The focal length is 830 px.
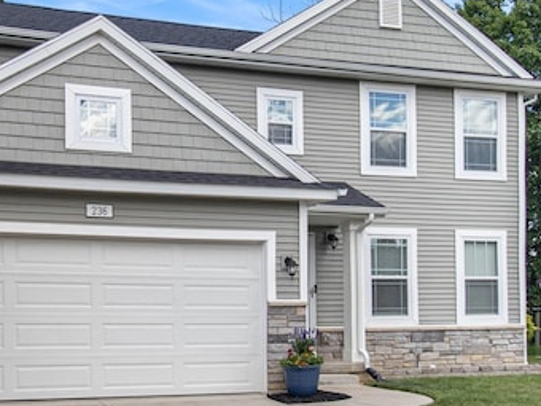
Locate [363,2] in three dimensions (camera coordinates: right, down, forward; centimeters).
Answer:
(166, -361, 1522)

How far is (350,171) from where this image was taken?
14546mm

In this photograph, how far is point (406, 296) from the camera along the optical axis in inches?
580

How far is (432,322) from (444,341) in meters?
0.41

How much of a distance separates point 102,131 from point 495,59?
8.60 metres

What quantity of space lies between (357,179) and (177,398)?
5.65 metres

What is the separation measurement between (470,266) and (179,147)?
22.5 ft

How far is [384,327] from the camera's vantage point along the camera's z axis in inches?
566

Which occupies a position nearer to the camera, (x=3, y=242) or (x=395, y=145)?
(x=3, y=242)

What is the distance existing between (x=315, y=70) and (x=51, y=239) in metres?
6.06

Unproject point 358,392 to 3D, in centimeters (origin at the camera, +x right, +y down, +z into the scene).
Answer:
(122, 264, 1165)

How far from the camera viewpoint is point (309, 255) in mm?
14147

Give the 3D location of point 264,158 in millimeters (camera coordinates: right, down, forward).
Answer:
(-82, -603, 11260)

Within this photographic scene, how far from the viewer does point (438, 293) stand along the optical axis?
14995mm

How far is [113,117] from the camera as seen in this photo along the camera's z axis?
34.7 feet

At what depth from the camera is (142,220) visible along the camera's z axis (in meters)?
10.5

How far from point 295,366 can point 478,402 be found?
7.61 feet

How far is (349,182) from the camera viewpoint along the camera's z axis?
14.4 meters

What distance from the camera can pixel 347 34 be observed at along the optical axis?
14995 mm

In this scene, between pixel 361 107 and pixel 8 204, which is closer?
pixel 8 204
